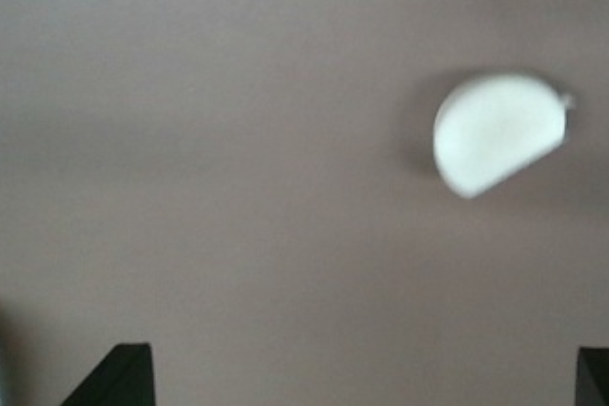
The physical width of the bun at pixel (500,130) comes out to 6.4 cm.
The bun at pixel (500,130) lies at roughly 33.2 cm from the camera.
